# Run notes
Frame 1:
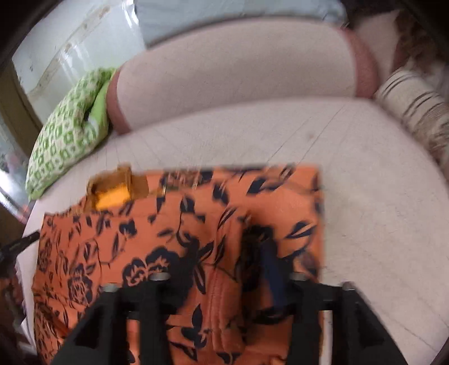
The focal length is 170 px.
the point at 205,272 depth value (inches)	4.1
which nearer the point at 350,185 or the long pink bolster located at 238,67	point at 350,185
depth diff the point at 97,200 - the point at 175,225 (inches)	3.0
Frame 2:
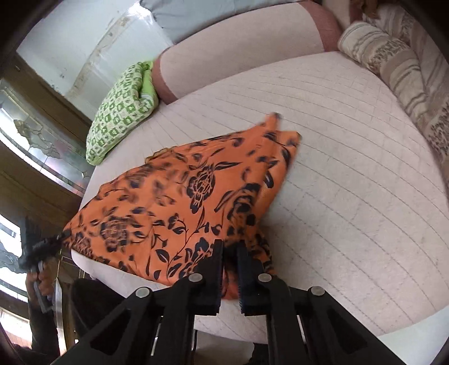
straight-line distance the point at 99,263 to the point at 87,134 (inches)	47.9
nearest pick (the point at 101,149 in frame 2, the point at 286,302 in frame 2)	point at 286,302 in frame 2
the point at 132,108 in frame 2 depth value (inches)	22.4
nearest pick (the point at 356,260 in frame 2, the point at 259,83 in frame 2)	point at 356,260 in frame 2
